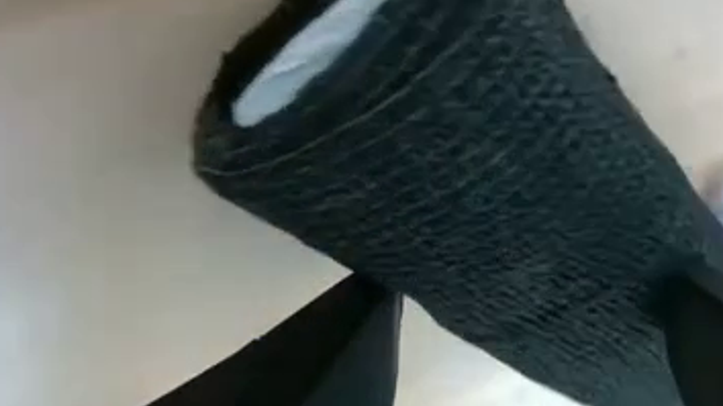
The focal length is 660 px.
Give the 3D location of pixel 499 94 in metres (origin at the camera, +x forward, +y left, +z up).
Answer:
(0.073, -0.016, 0.012)

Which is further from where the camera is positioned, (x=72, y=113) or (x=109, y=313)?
(x=109, y=313)

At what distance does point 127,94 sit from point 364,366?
0.044 metres

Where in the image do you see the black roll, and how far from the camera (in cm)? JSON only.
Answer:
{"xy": [464, 174], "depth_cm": 7.9}

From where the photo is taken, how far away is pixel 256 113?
7.6 cm

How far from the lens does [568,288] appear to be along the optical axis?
0.092 m

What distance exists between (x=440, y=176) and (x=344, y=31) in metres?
0.021

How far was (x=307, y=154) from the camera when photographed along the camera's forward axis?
76 millimetres

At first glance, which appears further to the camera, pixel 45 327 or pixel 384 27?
pixel 45 327

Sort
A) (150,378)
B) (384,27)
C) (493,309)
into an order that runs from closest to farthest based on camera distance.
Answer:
(384,27)
(493,309)
(150,378)

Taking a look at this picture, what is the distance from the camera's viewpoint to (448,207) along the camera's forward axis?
0.082m

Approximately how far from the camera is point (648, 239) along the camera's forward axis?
89 mm

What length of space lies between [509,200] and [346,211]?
0.020m

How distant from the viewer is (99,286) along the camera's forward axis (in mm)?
105

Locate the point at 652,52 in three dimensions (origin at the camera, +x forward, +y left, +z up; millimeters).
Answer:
(90, -42, 22)

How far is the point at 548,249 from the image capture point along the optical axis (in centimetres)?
8.7

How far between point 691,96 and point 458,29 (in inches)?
1.97

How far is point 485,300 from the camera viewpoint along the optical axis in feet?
0.305
